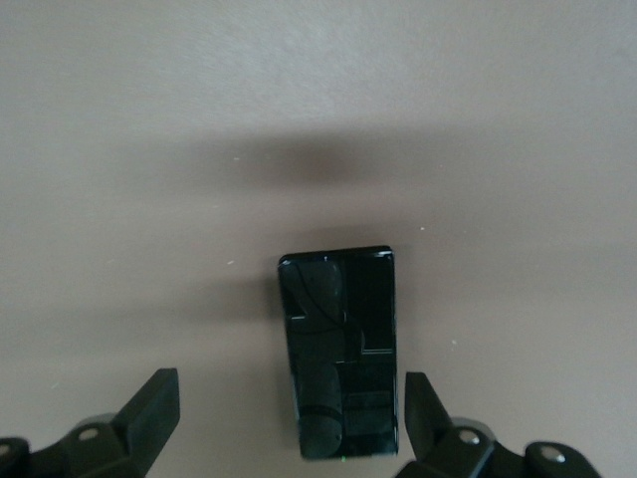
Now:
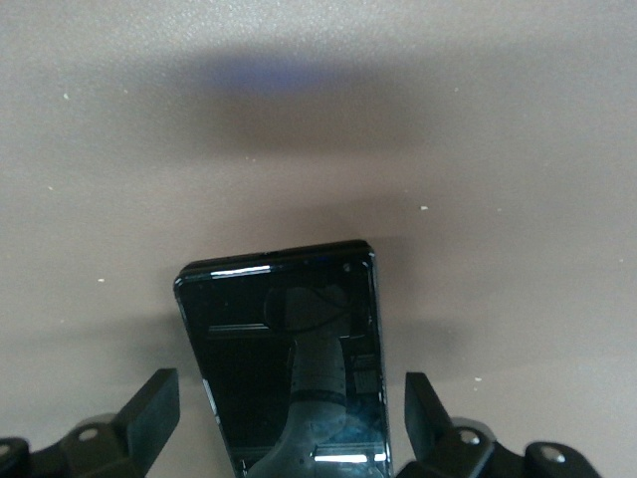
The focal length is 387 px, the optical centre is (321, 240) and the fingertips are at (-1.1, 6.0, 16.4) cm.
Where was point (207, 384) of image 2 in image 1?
[287, 342]
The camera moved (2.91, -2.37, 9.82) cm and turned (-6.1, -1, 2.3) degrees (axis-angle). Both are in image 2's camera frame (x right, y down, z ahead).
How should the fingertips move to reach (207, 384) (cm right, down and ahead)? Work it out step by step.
In image 1: (287, 342)
Lens distortion: small
Without the rotation = (287, 342) rotated by (6.1, 1, -2.3) degrees = (298, 300)
Disparity in x = 298 - 207 = 91 px
Pixels from centre = 298 - 321 = -23 px
Depth = (focal length * move right - pixels from centre * move ahead) / disparity = (387 * 2.91 - (-23) * 9.82) / 91 = (1126.17 - (-225.86)) / 91 = 1352.03 / 91 = 14.9 cm
Right of the camera = (x - centre x) * depth / focal length = (207 - 321) * 14.9 / 387 = -4.4 cm
Down from the camera = (y - centre y) * depth / focal length = (384 - 240) * 14.9 / 387 = 5.5 cm
From the fingertips = (right, down, depth) - fingertips = (-4.4, 5.5, 14.9) - (-1.1, 6.0, 16.4) = (-3.3, -0.5, -1.5) cm
If I closed now, would that point be between the fingertips? maybe
